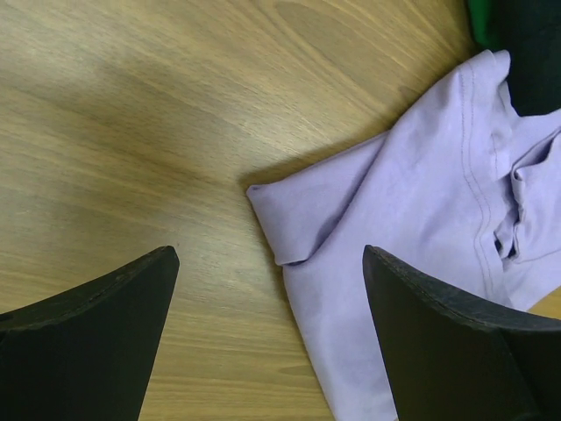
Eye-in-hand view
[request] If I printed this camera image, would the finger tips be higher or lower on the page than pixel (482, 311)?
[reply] Higher
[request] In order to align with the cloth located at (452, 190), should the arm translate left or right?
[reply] Right
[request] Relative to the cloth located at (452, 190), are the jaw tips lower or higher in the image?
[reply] Lower
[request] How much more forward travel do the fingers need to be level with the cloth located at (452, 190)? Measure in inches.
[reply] 3.9 inches
